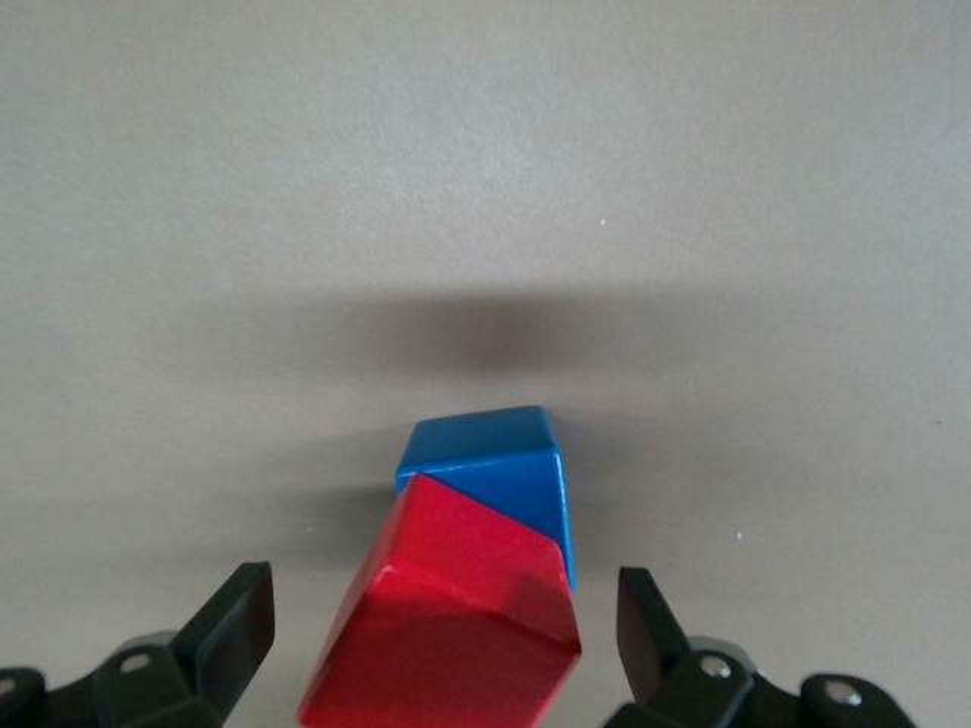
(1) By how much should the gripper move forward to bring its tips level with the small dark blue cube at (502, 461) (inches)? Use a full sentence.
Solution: The approach depth from the fingertips to the small dark blue cube at (502, 461) is about 0.5 inches.
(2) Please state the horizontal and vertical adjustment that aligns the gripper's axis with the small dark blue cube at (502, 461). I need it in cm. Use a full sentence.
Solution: Move the gripper 1.5 centimetres to the right and 3.1 centimetres up.
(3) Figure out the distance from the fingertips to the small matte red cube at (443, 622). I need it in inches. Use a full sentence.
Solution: The distance from the fingertips to the small matte red cube at (443, 622) is 1.4 inches.
